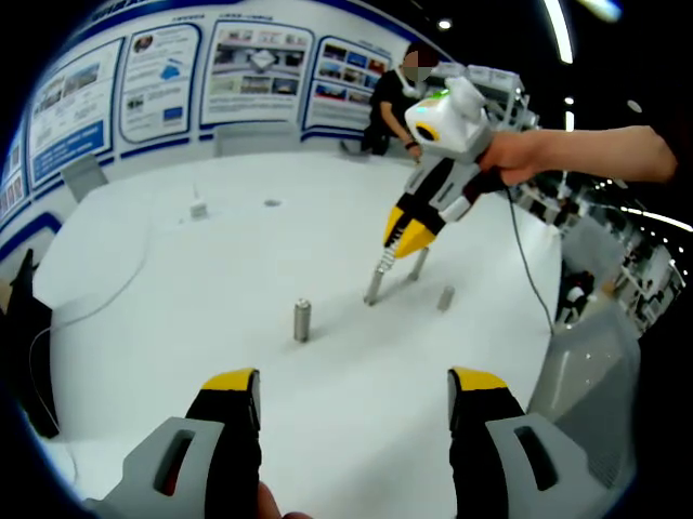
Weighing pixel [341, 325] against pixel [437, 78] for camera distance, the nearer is pixel [341, 325].
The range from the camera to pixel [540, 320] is 0.33 meters.
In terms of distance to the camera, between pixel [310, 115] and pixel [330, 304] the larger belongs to pixel [310, 115].
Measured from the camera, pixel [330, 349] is 0.23 meters away.
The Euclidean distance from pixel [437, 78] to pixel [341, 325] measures 3.01 meters.
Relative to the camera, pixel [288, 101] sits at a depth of 1.70 meters.
